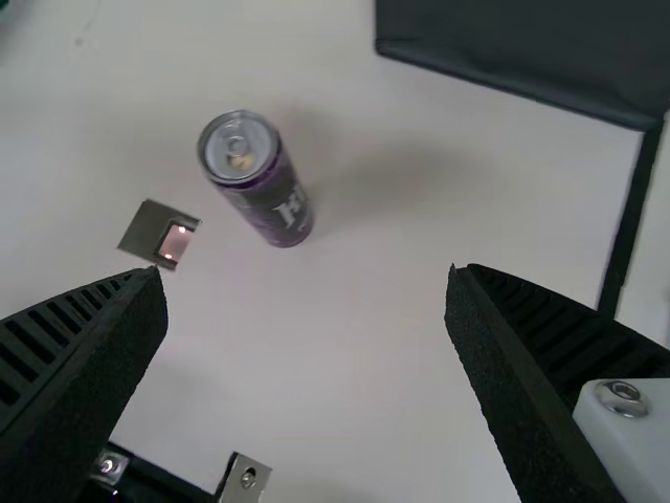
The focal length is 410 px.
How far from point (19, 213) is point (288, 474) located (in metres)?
0.391

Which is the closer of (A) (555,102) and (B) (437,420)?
(B) (437,420)

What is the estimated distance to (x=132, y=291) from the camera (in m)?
0.099

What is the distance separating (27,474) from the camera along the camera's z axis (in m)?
0.063

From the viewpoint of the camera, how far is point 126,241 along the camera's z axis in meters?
0.421

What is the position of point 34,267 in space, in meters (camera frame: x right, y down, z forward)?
(-0.314, 0.017, 0.422)

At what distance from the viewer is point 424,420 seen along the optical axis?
35.3 cm

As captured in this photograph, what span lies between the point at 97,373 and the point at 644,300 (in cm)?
42.8

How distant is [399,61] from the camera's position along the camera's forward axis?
44.4 cm

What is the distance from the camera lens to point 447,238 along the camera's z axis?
0.392 metres

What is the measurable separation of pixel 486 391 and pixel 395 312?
29.2 cm

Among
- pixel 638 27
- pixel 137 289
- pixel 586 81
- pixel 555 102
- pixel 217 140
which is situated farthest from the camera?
pixel 555 102

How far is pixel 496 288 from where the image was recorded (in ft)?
0.329

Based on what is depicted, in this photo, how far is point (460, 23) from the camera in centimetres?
37.9

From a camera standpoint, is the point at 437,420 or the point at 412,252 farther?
the point at 412,252

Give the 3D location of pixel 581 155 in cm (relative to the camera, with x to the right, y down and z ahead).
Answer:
(24.1, -9.4, 40.1)

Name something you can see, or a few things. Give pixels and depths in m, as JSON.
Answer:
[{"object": "scanner", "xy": [147, 234], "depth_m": 0.421}, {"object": "can", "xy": [258, 183], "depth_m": 0.268}]

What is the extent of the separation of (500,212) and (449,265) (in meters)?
0.073
